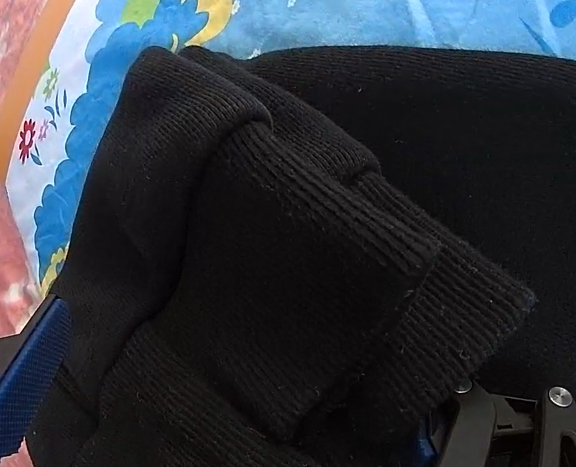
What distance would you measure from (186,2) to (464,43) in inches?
6.95

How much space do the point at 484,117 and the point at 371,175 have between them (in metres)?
0.036

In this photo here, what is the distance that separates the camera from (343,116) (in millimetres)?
115

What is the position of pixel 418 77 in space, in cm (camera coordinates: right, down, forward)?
(3.8, -4.2, 10.1)

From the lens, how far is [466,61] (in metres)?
0.093

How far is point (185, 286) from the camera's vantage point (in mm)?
105

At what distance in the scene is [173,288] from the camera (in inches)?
4.23

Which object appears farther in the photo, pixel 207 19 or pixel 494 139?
pixel 207 19

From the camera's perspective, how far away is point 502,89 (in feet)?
0.287

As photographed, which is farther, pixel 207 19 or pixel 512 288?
pixel 207 19

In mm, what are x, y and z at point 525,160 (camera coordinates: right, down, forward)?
(62, -17, 87)

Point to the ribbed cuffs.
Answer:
(306, 286)

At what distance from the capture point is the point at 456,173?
0.322 feet

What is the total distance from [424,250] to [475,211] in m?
0.032

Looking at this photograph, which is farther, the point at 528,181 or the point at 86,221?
the point at 86,221

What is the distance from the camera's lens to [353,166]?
92mm

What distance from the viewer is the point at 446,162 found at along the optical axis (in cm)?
9.9

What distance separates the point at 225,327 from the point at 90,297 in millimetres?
61
